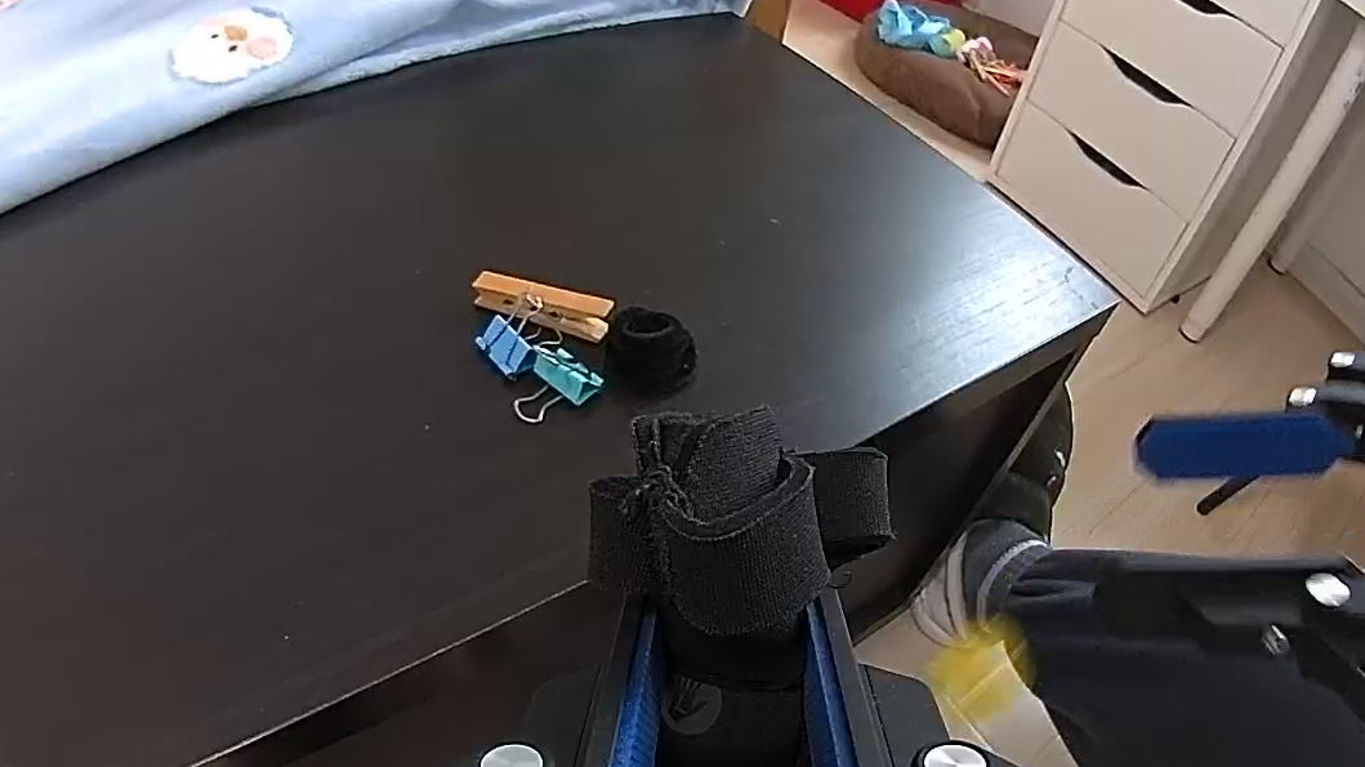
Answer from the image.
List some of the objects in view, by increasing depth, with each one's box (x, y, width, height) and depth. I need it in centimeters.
- black hair tie: [606, 307, 91, 89], 30.8 cm
- blue binder clip: [474, 315, 62, 65], 30.9 cm
- wooden clothespin: [472, 271, 143, 72], 32.1 cm
- brown pet bed: [855, 1, 181, 147], 129.4 cm

